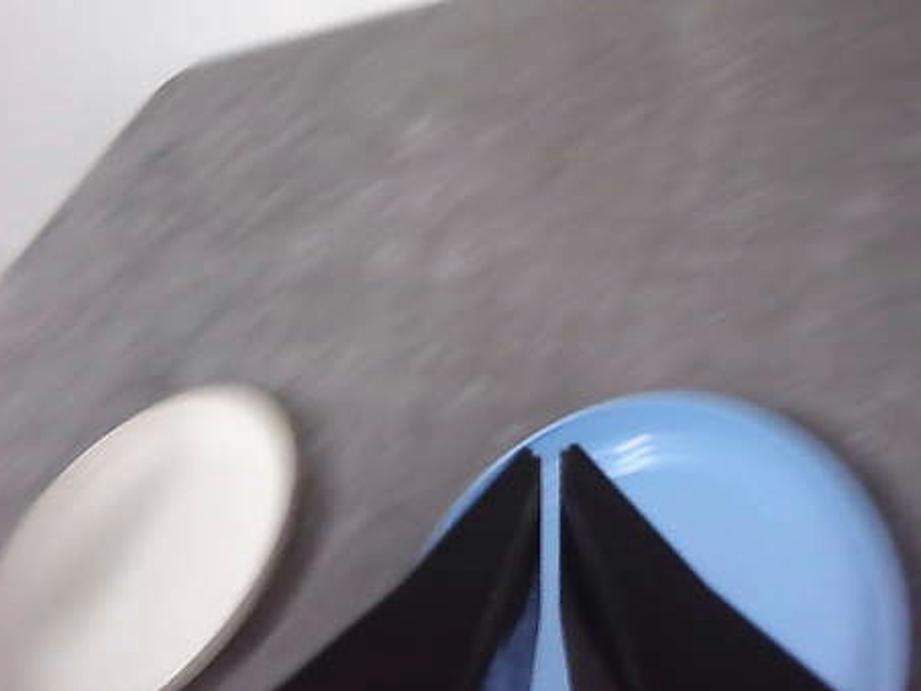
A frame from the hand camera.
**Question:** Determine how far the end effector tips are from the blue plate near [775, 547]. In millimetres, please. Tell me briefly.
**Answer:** 266 mm in a straight line.

